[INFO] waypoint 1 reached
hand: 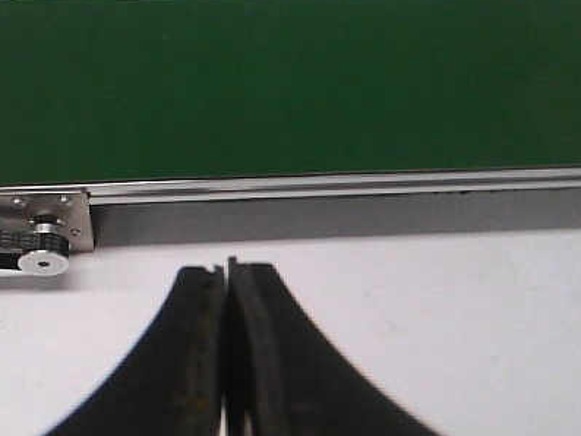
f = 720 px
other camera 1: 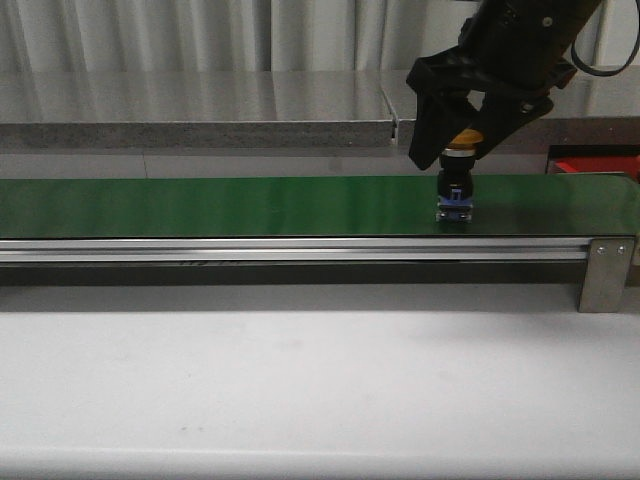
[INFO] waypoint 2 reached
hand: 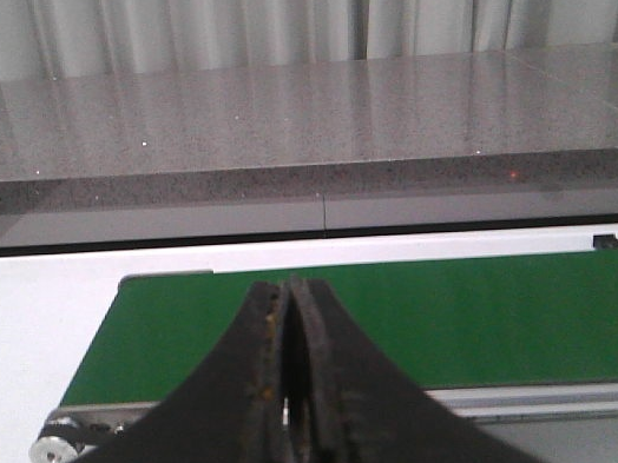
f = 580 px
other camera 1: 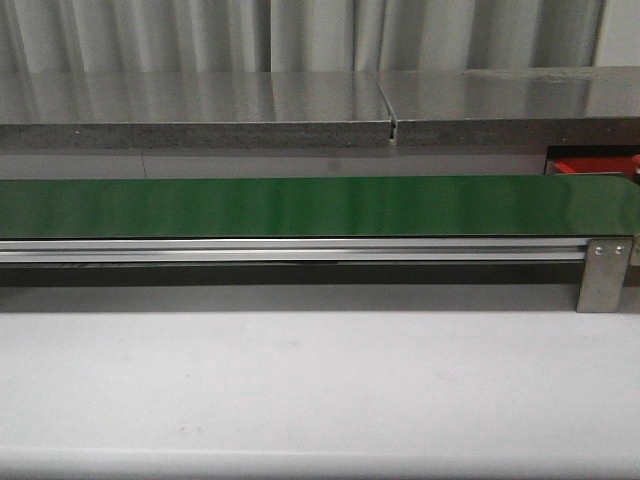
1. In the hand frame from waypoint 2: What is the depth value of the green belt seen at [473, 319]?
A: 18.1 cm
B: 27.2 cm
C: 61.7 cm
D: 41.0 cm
D: 41.0 cm
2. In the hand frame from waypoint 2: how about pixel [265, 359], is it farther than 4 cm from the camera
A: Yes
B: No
A: Yes
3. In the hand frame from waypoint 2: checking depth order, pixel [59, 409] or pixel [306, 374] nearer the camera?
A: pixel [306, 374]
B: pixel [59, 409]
A: pixel [306, 374]
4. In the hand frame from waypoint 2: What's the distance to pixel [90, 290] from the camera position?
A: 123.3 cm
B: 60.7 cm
B: 60.7 cm
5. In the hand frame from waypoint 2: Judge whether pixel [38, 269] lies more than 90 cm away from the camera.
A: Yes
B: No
B: No
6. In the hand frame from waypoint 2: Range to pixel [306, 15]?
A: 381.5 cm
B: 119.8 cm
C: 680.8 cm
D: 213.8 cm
B: 119.8 cm
